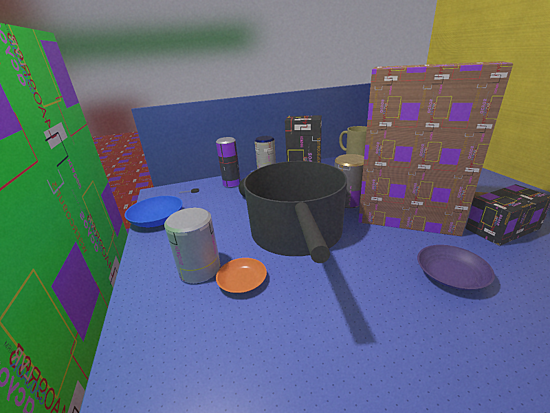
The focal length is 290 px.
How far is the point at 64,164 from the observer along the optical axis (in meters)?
0.581

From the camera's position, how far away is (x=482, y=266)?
45.9 cm

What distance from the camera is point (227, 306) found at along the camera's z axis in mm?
438

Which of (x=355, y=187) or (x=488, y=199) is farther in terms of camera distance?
(x=355, y=187)

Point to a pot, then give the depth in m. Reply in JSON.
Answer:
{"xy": [281, 216], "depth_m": 0.494}

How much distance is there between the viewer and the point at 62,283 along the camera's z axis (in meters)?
0.486

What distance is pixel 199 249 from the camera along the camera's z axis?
454 millimetres

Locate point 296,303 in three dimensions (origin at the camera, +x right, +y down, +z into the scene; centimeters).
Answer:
(3.3, 14.6, 43.6)

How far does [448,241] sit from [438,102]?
10.06 inches

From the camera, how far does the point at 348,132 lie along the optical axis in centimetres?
91.5

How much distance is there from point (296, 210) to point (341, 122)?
94.1 centimetres

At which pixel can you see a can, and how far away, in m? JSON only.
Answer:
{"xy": [193, 244], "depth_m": 0.446}

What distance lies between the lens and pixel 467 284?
441 mm

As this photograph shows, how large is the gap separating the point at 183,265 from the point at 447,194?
48.2cm

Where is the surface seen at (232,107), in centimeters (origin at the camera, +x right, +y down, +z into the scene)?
(-16.7, -38.3, 111.7)

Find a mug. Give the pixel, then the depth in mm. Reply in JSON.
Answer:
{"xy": [354, 140], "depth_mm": 904}

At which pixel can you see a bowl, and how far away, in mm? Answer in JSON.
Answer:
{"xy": [153, 210], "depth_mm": 714}

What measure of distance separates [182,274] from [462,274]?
0.454 metres

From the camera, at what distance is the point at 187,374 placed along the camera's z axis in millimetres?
349

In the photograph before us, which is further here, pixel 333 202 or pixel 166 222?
pixel 333 202

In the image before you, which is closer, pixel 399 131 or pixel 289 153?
pixel 399 131
